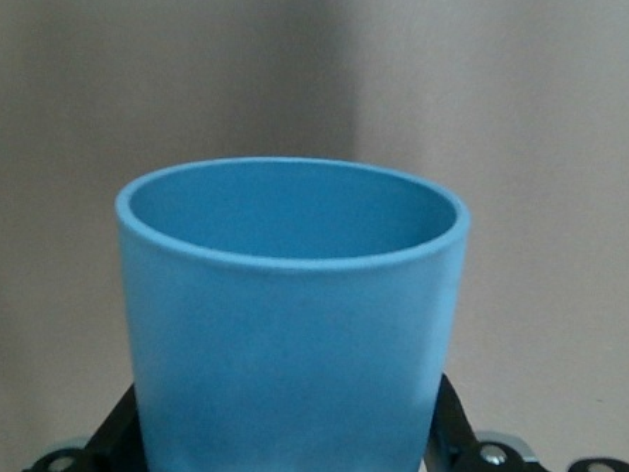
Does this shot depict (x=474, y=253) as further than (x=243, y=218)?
Yes

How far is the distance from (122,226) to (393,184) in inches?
2.97

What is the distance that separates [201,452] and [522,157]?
0.180 meters

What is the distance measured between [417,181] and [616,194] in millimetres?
132

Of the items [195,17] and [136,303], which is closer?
[136,303]

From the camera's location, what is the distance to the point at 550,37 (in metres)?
0.230

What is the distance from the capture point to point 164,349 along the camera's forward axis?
0.352 feet

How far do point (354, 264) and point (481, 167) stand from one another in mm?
152

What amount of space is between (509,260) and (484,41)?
9.5cm

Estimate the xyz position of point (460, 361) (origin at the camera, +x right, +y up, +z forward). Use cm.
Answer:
(6.0, -5.1, 22.7)

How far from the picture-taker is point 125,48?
22.0cm

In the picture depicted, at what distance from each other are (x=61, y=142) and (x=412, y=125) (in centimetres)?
14.4

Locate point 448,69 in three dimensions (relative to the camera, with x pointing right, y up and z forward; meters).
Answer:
(0.058, 0.072, 0.230)

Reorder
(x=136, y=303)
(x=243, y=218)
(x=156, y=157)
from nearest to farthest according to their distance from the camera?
(x=136, y=303) → (x=243, y=218) → (x=156, y=157)

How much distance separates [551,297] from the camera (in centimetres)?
23.0

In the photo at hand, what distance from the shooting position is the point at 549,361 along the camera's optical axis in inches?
9.03

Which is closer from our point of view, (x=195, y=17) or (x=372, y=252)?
(x=372, y=252)

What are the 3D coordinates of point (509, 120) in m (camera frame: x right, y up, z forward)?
(0.084, 0.050, 0.231)

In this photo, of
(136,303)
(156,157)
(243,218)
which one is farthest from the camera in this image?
(156,157)

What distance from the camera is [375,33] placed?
9.03 inches

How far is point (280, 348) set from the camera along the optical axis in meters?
0.098

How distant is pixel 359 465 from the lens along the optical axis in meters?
0.115

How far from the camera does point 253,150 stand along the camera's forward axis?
0.224m
